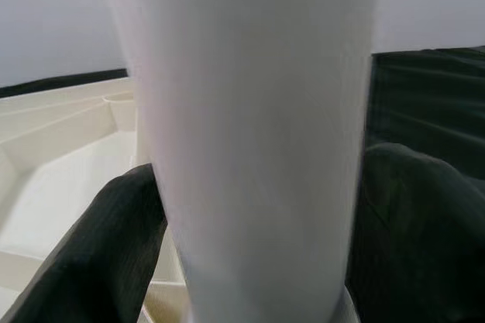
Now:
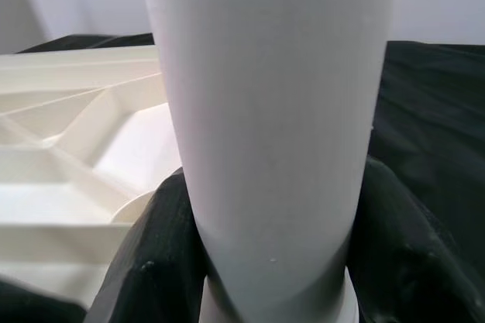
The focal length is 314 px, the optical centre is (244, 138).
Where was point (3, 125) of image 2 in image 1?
out of view
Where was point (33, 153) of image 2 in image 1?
out of view
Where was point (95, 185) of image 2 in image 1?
out of view
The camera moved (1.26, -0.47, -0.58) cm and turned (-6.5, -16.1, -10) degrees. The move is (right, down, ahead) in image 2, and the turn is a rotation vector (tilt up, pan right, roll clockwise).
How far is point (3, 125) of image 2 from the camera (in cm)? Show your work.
Same point in image 1: out of view, so can't triangulate
Depth ~ 26.0 cm
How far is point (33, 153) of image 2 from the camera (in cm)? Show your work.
Same point in image 1: out of view, so can't triangulate
Depth ~ 24.0 cm
